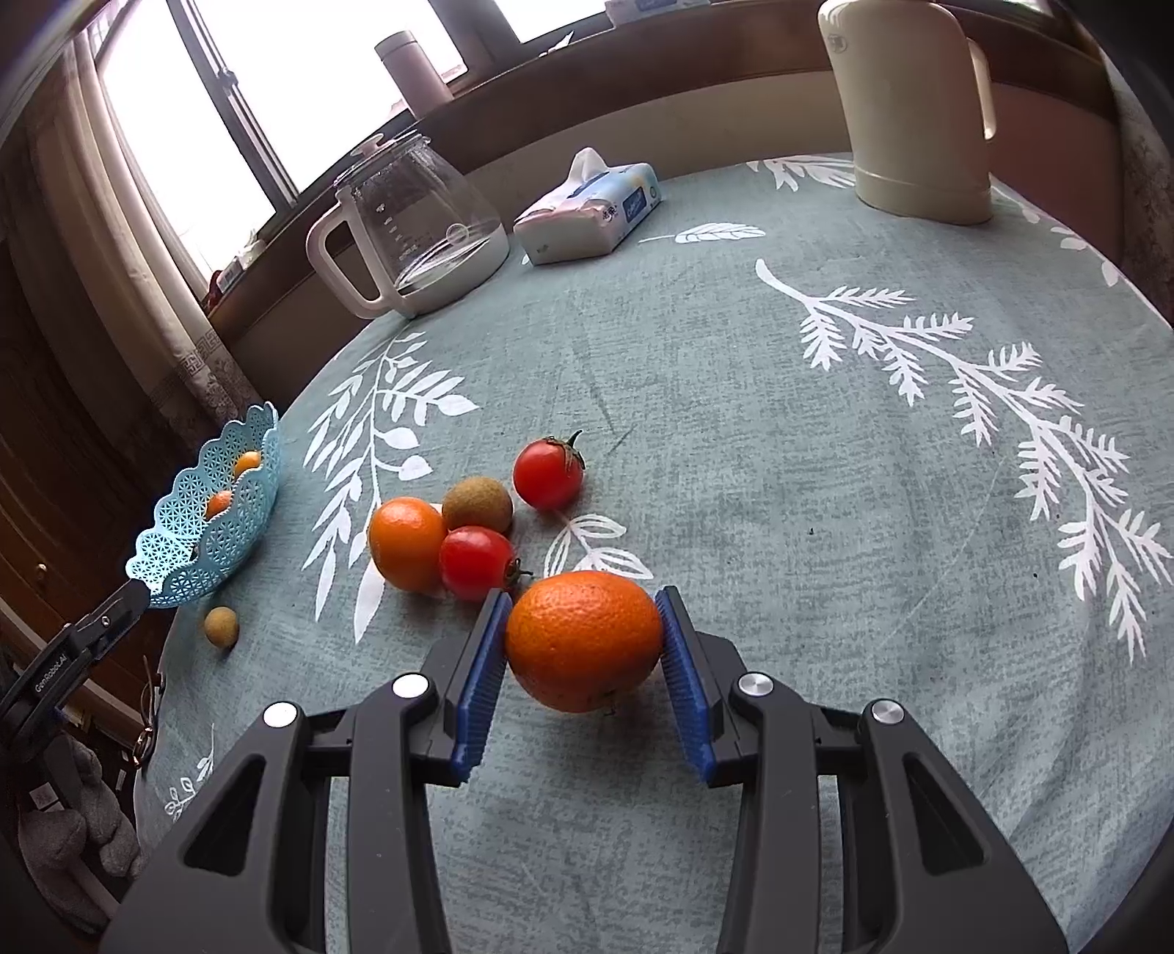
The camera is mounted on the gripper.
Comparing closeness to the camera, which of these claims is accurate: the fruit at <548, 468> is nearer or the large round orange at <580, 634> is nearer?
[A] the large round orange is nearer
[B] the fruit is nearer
[A]
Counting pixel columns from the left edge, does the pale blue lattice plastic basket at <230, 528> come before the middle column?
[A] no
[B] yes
[B]
